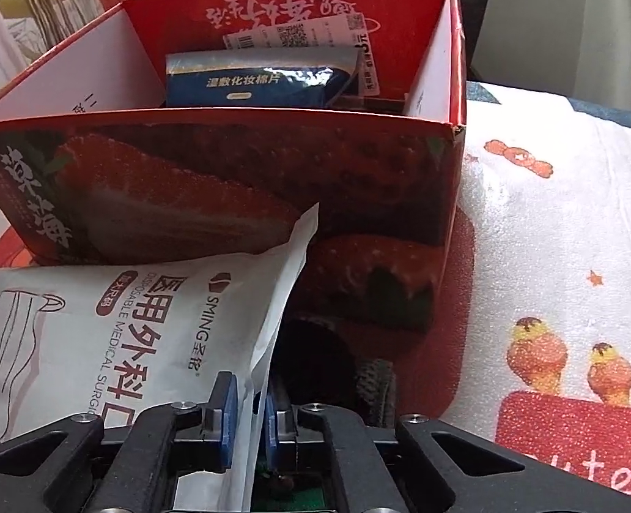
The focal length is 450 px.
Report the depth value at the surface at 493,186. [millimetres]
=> Looks like 317 mm.
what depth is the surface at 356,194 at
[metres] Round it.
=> 0.18 m.
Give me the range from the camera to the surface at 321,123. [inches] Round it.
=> The surface at 321,123 sits about 6 in away.
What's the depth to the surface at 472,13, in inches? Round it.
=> The camera is 28 in from the surface at 472,13.
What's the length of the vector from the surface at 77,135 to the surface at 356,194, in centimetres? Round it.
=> Best guess: 14 cm.
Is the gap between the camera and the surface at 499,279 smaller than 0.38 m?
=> yep
